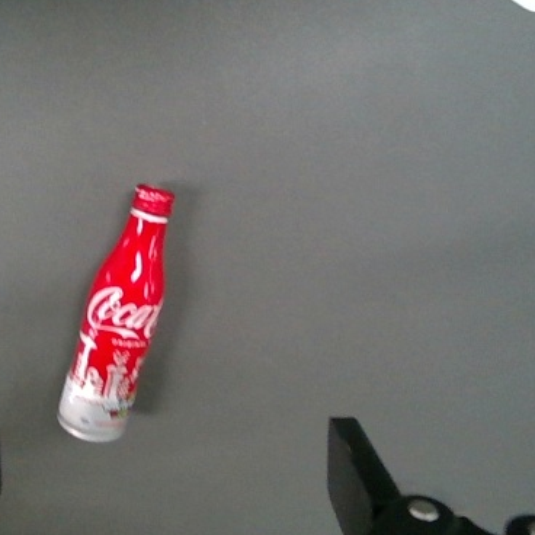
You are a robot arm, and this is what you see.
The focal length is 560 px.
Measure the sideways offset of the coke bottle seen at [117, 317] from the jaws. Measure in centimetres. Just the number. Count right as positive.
-4.4
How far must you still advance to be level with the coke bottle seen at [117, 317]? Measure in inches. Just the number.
9.0
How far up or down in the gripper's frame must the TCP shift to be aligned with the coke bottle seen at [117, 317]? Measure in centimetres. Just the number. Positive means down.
3.2
